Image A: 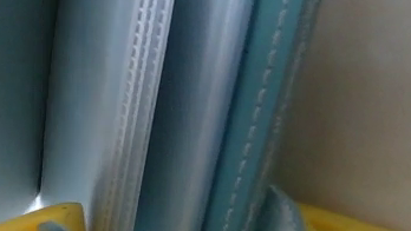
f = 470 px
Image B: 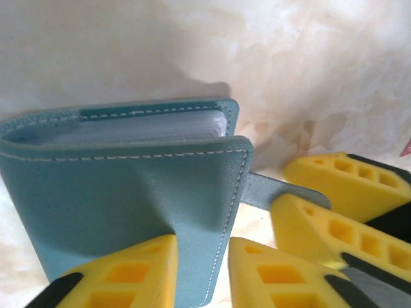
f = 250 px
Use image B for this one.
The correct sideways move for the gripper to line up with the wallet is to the left.
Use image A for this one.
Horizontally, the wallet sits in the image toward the left.
